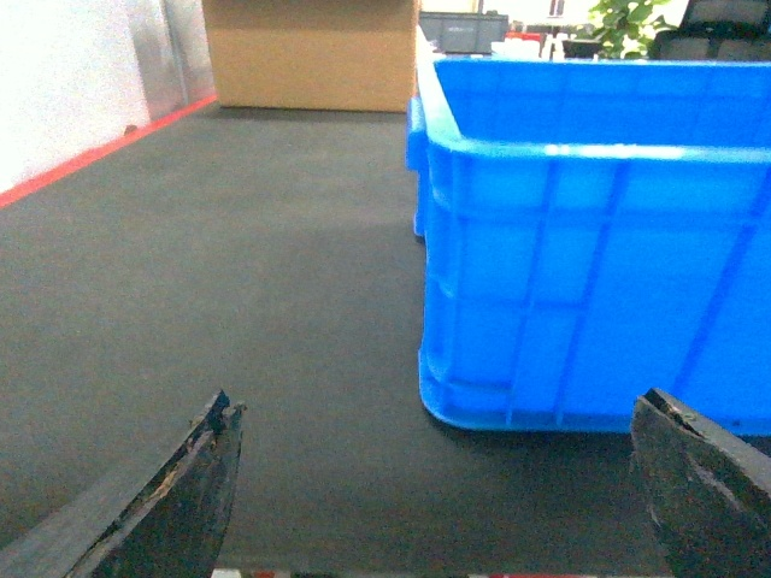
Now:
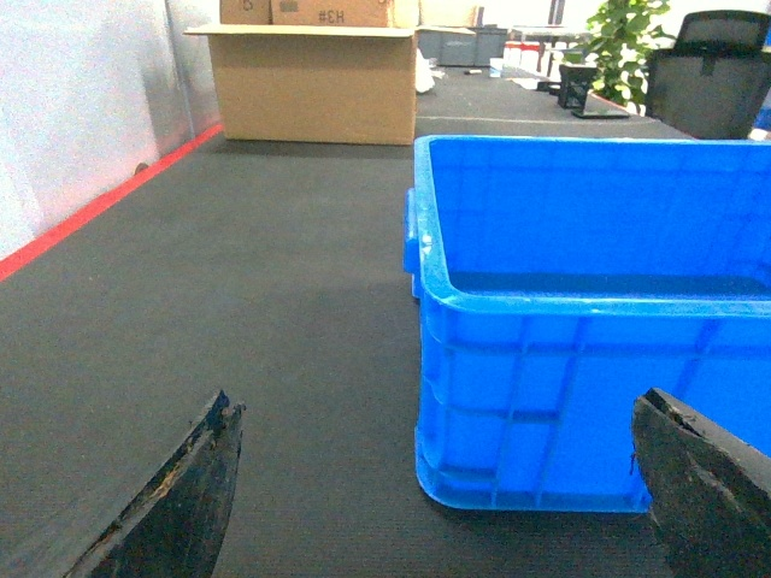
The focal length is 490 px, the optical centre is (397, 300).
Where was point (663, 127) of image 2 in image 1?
hidden
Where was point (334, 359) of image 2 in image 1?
[329, 291]
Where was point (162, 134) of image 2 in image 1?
[153, 99]
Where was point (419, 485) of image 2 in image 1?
[424, 407]
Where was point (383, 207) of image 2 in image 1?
[383, 162]
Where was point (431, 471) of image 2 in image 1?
[438, 386]
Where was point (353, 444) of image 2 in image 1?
[350, 369]
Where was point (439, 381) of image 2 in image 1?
[447, 267]
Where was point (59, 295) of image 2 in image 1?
[35, 235]
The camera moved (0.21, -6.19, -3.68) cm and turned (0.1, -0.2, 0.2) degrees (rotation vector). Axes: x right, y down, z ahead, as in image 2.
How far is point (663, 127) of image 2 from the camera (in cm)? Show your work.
Match in image 1: hidden, so can't triangulate
Estimated depth: about 141.5 cm
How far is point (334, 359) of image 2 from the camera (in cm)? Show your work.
Match in image 1: (329, 291)
Lens distortion: small
Without the rotation = (329, 291) rotated by (-0.1, 0.2, -0.2) degrees = (331, 292)
Parallax in y = 292 - 359 = -67 px
Pixels from centre = 292 - 300 = -8 px
Depth = (focal length * move down - pixels from centre * move ahead) / parallax = (490 * (-6.19) - (-8) * (-3.68)) / (-67) = (-3033.1 - 29.44) / (-67) = -3062.54 / (-67) = 45.7 cm
